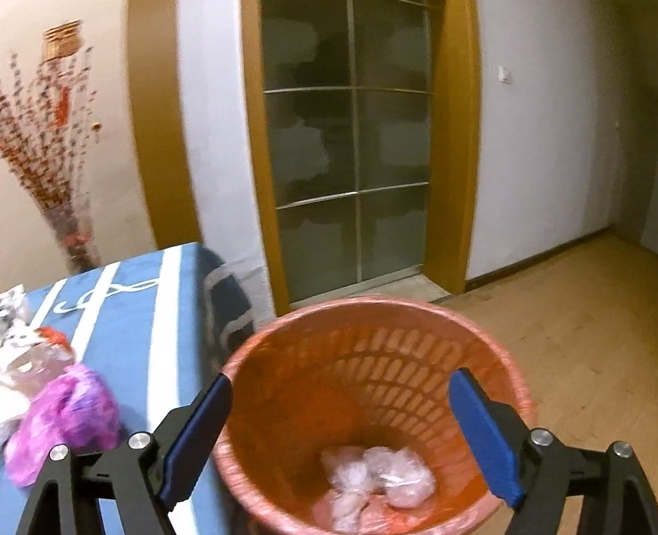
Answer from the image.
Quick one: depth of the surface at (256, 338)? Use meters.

0.32 m.

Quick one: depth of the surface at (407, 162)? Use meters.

1.57 m.

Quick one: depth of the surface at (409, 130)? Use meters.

1.49 m.

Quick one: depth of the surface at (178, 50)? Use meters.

0.73 m.

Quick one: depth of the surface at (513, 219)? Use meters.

1.67 m.

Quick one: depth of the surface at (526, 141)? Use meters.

1.46 m.

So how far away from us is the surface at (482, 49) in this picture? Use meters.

1.12 m.

